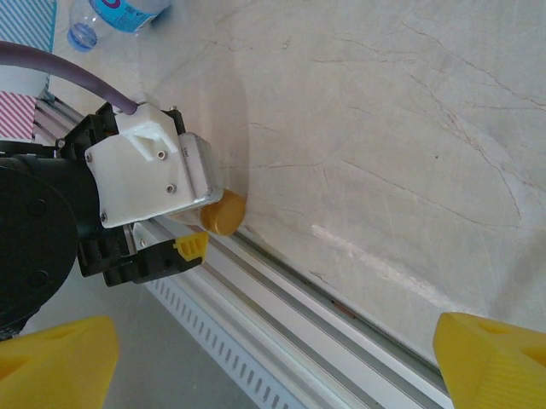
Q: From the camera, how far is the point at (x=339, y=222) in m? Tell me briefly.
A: Its depth is about 0.255 m.
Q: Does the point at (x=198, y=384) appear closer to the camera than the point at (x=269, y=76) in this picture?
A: No.
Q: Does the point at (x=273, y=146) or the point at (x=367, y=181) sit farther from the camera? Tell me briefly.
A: The point at (x=273, y=146) is further.
